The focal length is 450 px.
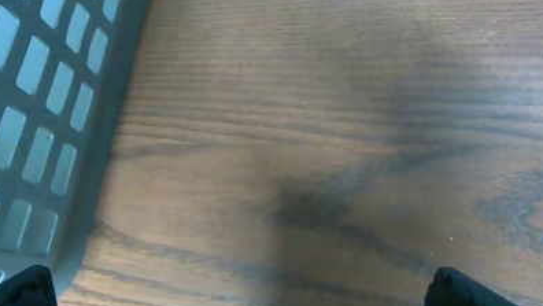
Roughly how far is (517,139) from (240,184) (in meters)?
0.141

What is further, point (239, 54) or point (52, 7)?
point (239, 54)

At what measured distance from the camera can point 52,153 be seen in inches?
8.06

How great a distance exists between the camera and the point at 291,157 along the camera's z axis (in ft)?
0.813

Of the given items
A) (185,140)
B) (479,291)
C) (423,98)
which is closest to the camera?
(479,291)

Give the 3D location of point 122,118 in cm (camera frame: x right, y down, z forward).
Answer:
(-9.6, -2.2, 28.0)

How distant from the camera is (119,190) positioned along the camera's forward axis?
10.35 inches

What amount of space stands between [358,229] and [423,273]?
0.035 metres

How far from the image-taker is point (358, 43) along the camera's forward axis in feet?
0.862

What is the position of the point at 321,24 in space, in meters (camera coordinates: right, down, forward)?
(0.030, -0.079, 0.273)

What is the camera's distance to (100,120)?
0.844 ft

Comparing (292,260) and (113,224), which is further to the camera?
(113,224)

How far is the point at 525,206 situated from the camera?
0.216 metres

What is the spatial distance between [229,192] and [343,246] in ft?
0.220

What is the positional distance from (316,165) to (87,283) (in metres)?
0.145

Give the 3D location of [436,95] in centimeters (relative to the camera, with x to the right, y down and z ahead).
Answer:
(8.7, -3.1, 24.3)

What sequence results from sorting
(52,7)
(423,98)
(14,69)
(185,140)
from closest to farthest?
(14,69) < (52,7) < (423,98) < (185,140)

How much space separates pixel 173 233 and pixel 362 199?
0.104 meters

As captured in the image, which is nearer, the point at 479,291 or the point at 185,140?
the point at 479,291

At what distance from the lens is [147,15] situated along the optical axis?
30.5 centimetres

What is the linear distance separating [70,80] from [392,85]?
170 mm

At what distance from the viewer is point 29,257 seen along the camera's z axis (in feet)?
0.649

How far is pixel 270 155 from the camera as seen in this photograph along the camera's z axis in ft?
0.822
